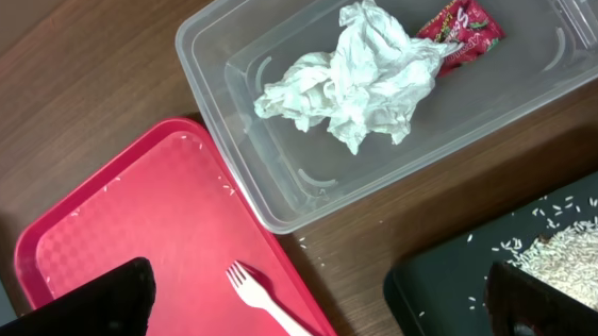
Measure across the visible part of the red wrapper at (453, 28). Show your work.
Real span ≈ 5.3 cm
Edges: (440, 10), (475, 58)
Apparent span = sqrt((475 - 440)^2 + (58 - 10)^2) = 59 px
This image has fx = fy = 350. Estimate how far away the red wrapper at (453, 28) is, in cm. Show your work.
Distance from the camera = focal length * real span / apparent span = 350 * 5.3 / 59 = 31.4 cm
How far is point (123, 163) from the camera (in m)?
0.387
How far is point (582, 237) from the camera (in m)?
0.300
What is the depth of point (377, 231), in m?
0.338
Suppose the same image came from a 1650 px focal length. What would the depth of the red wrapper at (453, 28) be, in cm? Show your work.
Distance from the camera = focal length * real span / apparent span = 1650 * 5.3 / 59 = 148.2 cm
